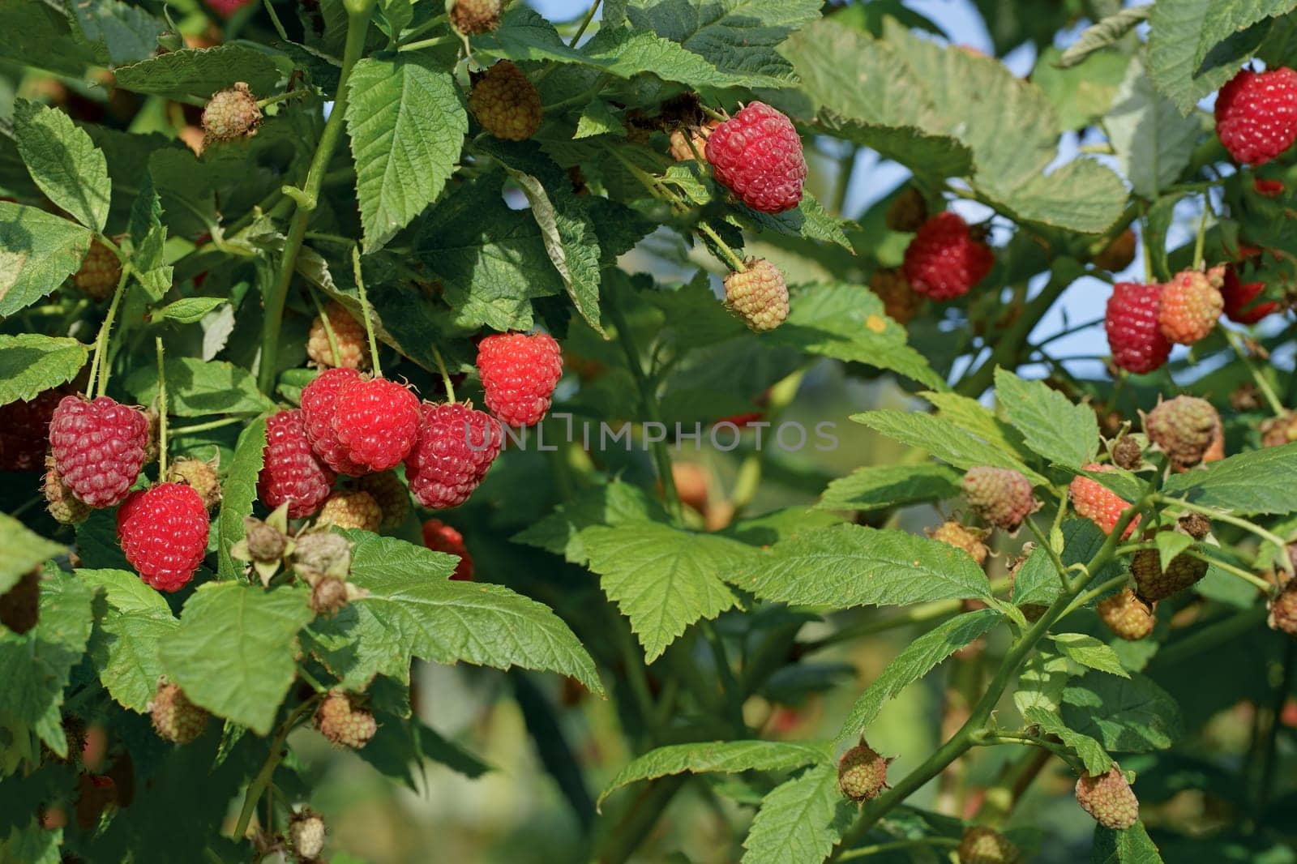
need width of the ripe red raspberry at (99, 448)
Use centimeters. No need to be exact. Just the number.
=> 2
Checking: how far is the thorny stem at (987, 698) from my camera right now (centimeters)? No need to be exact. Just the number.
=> 42
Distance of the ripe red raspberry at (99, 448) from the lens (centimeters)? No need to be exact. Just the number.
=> 39
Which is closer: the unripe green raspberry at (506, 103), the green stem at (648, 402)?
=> unripe green raspberry
